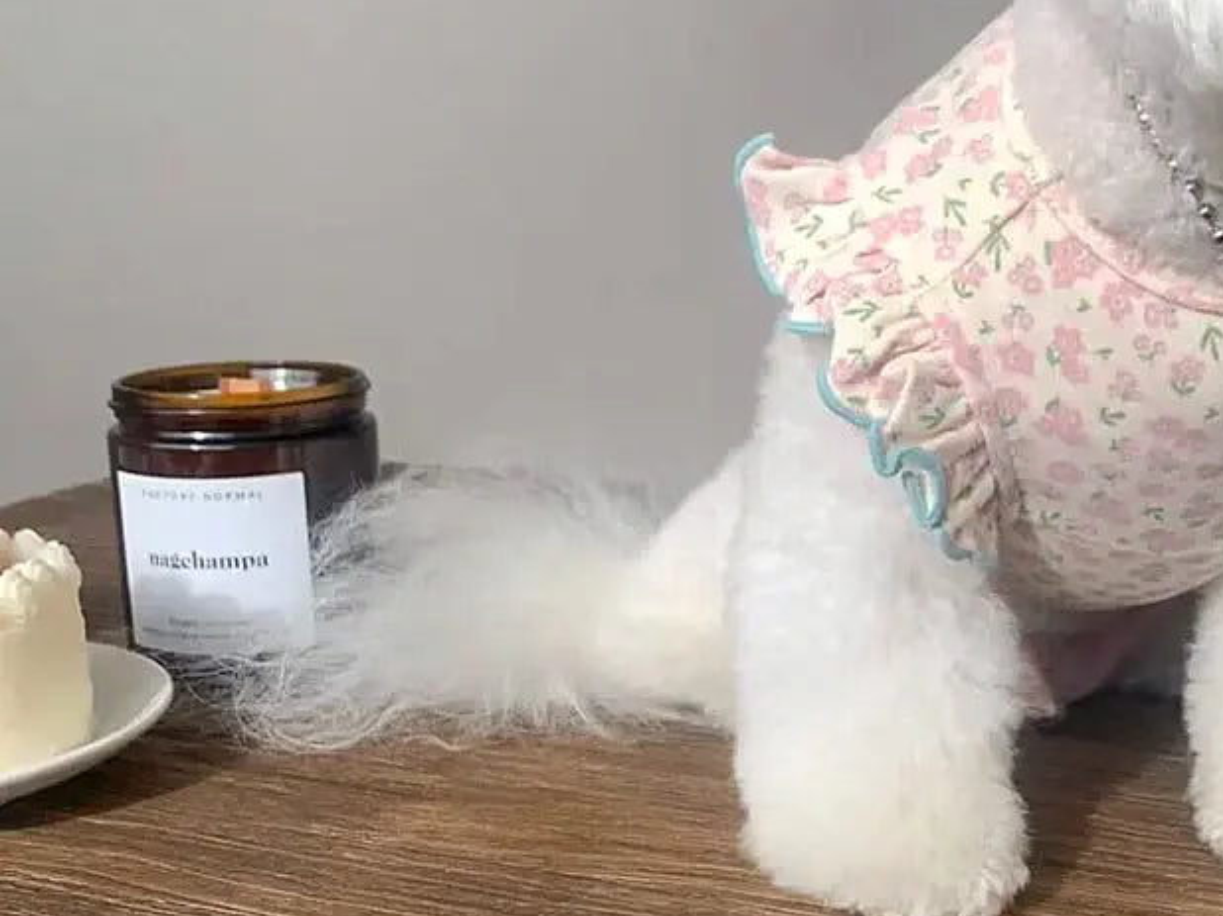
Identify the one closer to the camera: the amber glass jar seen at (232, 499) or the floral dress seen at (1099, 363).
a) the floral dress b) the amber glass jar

a

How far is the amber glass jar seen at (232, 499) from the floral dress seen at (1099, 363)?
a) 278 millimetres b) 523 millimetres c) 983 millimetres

a

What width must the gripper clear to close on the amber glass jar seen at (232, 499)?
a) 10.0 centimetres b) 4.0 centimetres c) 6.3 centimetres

c

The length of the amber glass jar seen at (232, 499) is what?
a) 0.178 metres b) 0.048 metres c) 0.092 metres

c

